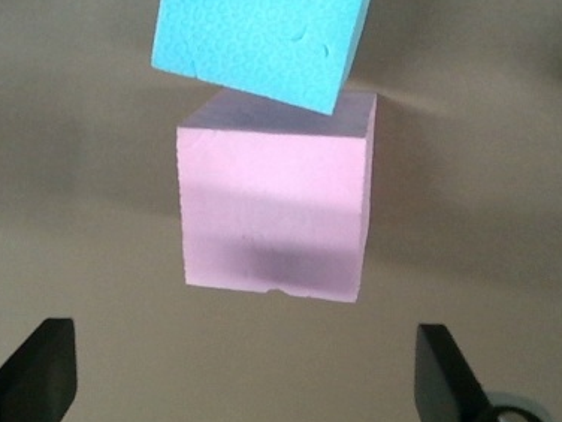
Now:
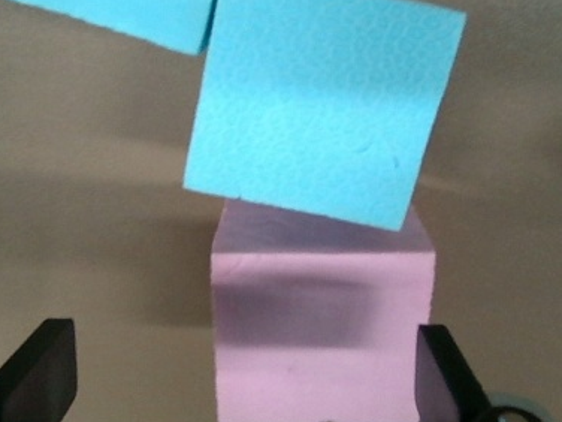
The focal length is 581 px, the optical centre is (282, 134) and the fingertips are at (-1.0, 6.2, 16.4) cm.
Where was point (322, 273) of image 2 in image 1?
[267, 150]
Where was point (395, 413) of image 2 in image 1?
[335, 288]
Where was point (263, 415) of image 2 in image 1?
[223, 276]
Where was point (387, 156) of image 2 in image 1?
[318, 45]
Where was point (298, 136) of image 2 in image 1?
[241, 25]
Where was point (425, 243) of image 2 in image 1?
[363, 132]
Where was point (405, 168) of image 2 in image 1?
[334, 56]
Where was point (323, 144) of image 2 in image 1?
[263, 32]
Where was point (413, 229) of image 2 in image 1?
[357, 123]
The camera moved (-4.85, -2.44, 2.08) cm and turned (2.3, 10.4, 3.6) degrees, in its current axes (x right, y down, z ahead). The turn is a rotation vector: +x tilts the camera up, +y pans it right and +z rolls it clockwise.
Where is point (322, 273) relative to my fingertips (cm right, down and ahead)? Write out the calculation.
Same point in image 1: (267, 150)
Lens distortion: small
Corrected for the turn = (267, 150) rotated by (-2.3, -10.4, -3.6) degrees = (162, 178)
Parallax in x = 162 − 322 = -160 px
Pixels from centre = 162 − 282 = -120 px
Depth = (focal length × move right − pixels from centre × move ahead) ÷ parallax = (581 × (-4.85) − (-120) × 2.08) ÷ (-160) = (-2817.85 − (-249.6)) ÷ (-160) = -2568.25 ÷ (-160) = 16.1 cm
Right of the camera = (x − centre x) × depth ÷ focal length = (322 − 282) × 16.1 ÷ 581 = 1.1 cm
Down from the camera = (y − centre y) × depth ÷ focal length = (273 − 134) × 16.1 ÷ 581 = 3.9 cm
Offset = (right, down, depth) − fingertips = (1.1, 3.9, 16.1) − (-1.0, 6.2, 16.4) = (2.1, -2.3, -0.3) cm
Between the fingers? no
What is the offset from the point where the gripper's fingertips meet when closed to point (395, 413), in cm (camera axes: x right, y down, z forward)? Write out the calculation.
Same point in image 1: (335, 288)
Lens distortion: small
Corrected for the turn = (335, 288) rotated by (-2.3, -10.4, -3.6) degrees = (240, 313)
Parallax in x = 240 − 395 = -155 px
Pixels from centre = 240 − 282 = -42 px
Depth = (focal length × move right − pixels from centre × move ahead) ÷ parallax = (581 × (-4.85) − (-42) × 2.08) ÷ (-155) = (-2817.85 − (-87.36)) ÷ (-155) = -2730.49 ÷ (-155) = 17.6 cm
Right of the camera = (x − centre x) × depth ÷ focal length = (395 − 282) × 17.6 ÷ 581 = 3.4 cm
Down from the camera = (y − centre y) × depth ÷ focal length = (413 − 134) × 17.6 ÷ 581 = 8.5 cm
Offset = (right, down, depth) − fingertips = (3.4, 8.5, 17.6) − (-1.0, 6.2, 16.4) = (4.4, 2.3, 1.2) cm
Between the fingers? no
